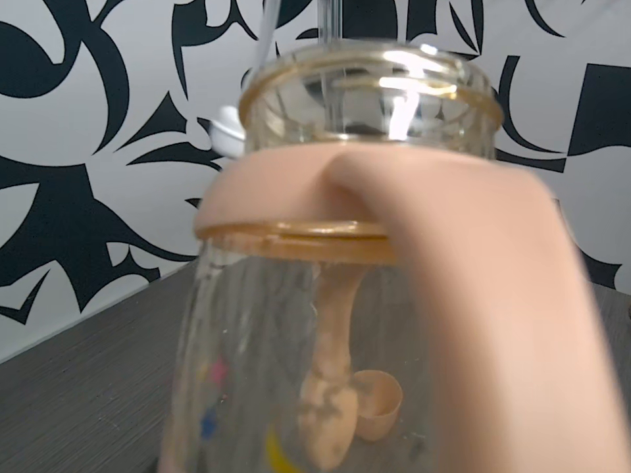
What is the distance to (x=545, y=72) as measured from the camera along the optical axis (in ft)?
2.155

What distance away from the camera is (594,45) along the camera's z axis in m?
0.600

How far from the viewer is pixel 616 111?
61.1cm

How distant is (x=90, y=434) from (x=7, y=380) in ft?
0.460

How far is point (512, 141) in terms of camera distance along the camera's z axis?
728 millimetres

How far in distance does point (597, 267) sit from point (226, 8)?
0.726 m

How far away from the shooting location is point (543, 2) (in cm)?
62.4

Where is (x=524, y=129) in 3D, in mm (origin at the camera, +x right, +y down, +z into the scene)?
(355, -171, 708)

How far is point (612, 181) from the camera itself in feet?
2.120

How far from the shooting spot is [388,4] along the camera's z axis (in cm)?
79.2

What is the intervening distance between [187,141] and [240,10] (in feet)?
0.716

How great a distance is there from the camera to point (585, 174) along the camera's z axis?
67.0cm

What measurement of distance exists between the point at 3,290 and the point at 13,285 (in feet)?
0.034

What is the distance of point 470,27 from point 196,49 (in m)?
0.446

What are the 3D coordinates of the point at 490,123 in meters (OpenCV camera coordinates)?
(0.032, -0.020, 0.077)

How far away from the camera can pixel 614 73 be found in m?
0.596

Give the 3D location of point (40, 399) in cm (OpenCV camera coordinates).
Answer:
(-28.6, 15.9, 50.2)

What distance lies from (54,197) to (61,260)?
7.9 cm
